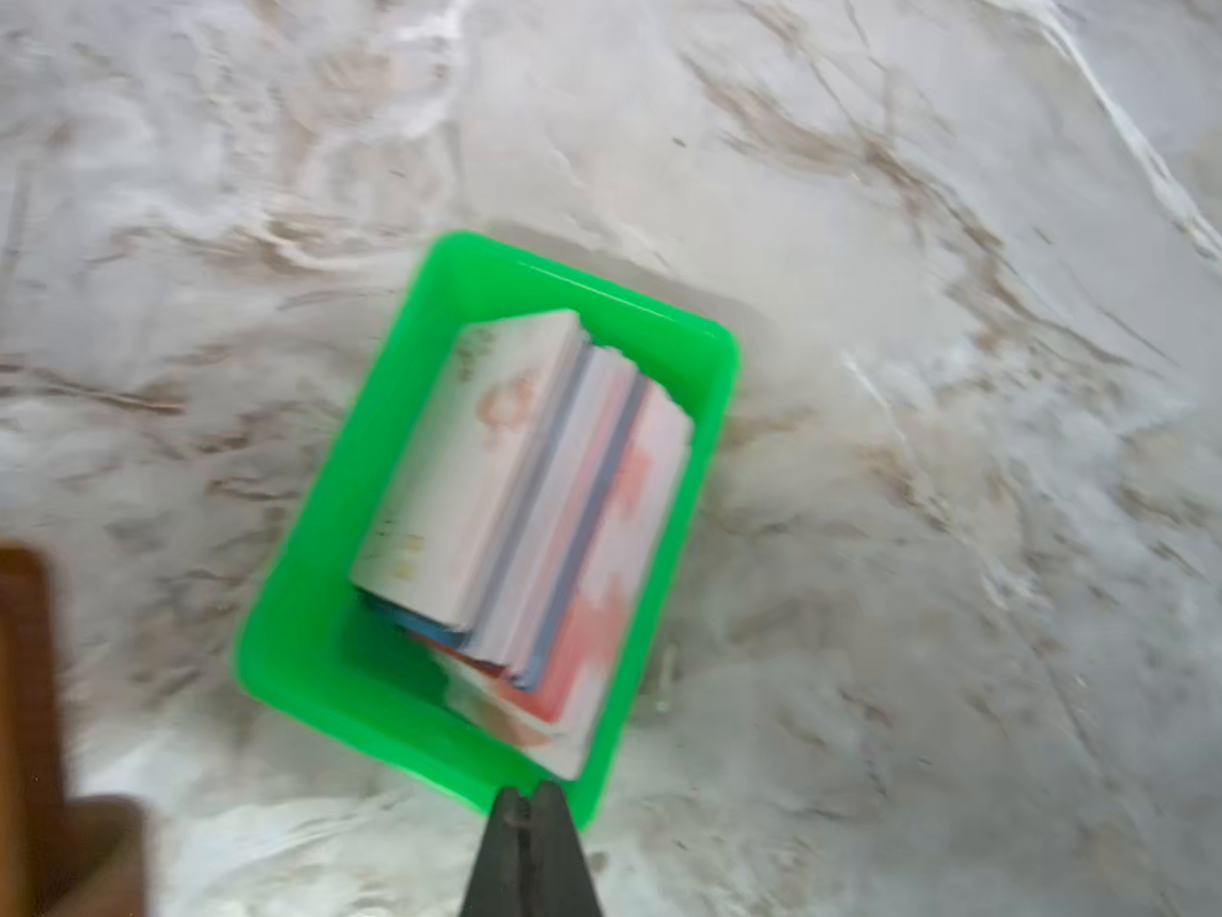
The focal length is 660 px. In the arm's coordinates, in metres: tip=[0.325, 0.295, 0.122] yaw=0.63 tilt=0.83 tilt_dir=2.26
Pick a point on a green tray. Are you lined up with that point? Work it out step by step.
Green tray: pixel (321, 657)
Where the gripper would land, going straight down: (547, 767)
Error right in the picture ≈ -0.065 m
Error up in the picture ≈ 0.029 m
Picture right, in the arm's axes = (cos(yaw), sin(yaw)) = (cos(0.63), sin(0.63)) = (0.808, 0.589)
Picture up, in the arm's axes = (-sin(yaw), cos(yaw)) = (-0.589, 0.808)
Move = error right × picture right + error up × picture up = -0.065 × (0.808, 0.589) + 0.029 × (-0.589, 0.808) = (-0.070, -0.015) m
Goal = tip + move = (0.325, 0.295) + (-0.070, -0.015) = (0.255, 0.280) m
Length of the move = √((-0.070)² + (-0.015)²) = 0.072 m
Lined up (within 0.02 m)? 0.072 ≥ 0.02, so no
